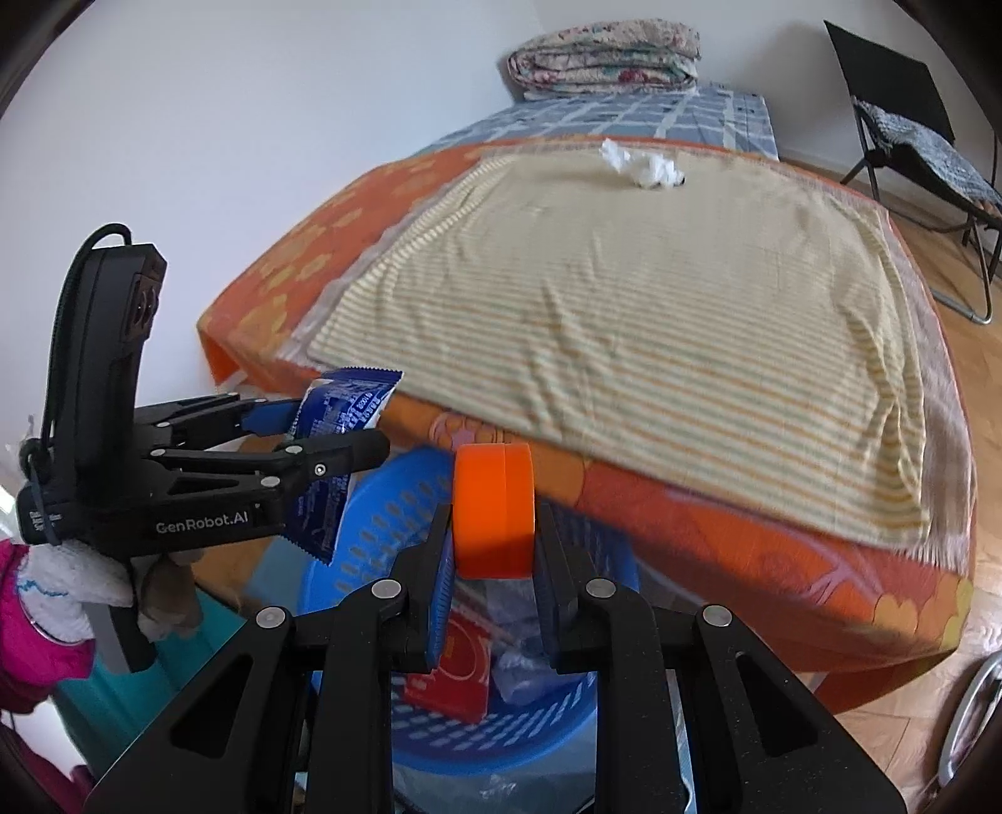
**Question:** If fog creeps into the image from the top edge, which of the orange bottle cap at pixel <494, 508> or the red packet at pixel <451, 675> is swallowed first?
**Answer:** The orange bottle cap

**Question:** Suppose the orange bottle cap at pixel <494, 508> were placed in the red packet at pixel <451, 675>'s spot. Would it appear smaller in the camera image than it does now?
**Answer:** Yes

